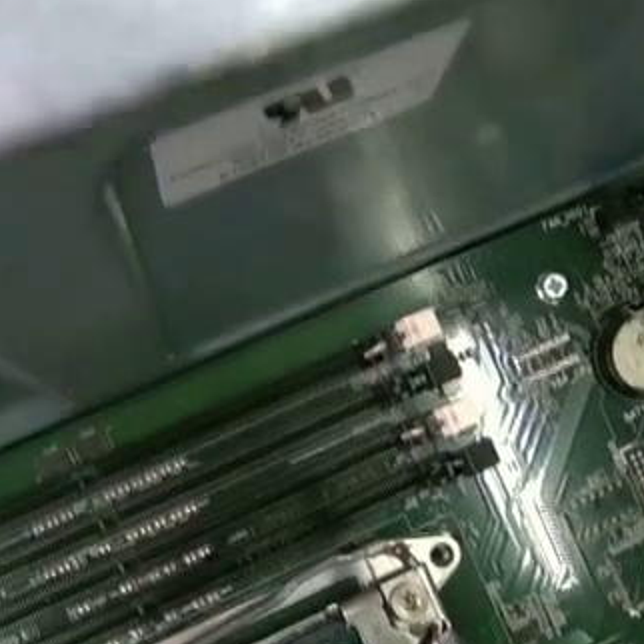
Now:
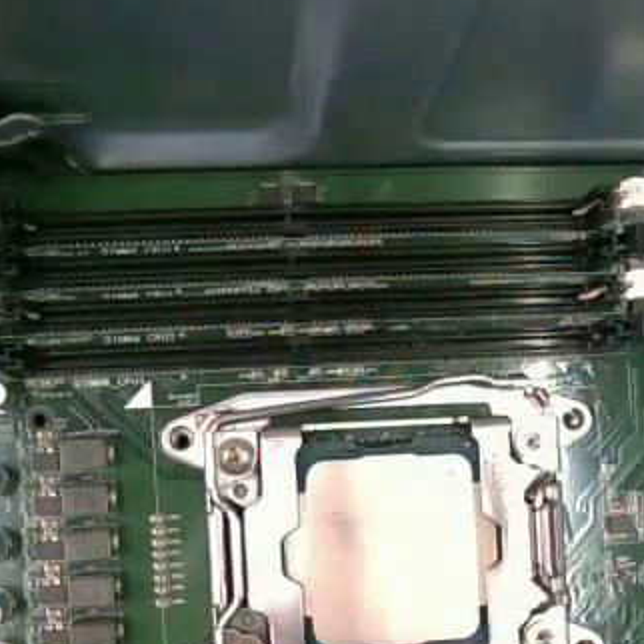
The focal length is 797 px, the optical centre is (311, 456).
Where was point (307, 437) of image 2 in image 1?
out of view
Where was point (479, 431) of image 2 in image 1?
[351, 613]
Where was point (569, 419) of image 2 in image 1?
[438, 556]
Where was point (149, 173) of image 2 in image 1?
out of view
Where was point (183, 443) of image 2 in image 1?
out of view
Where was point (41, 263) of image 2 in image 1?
out of view
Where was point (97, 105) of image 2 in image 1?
out of view
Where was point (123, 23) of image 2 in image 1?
out of view
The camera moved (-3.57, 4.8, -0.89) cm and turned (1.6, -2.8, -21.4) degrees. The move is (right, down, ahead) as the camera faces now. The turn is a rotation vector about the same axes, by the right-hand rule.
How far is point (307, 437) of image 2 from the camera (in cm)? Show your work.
Match in image 1: out of view, so can't triangulate
Depth by eye ≈ 18.3 cm
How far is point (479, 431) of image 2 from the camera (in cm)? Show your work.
Match in image 1: (351, 613)
Lens distortion: small
With the camera's turn undone = (351, 613) rotated by (-1.6, 2.8, 21.4) degrees = (325, 647)
Parallax in y = 647 - 431 = 216 px
Pixels from centre = 647 - 456 = 191 px
Depth = (focal length * move down - pixels from centre * move ahead) / parallax = (797 * 4.8 - 191 * (-0.89)) / 216 = (3825.6 - (-169.99)) / 216 = 3995.59 / 216 = 18.5 cm
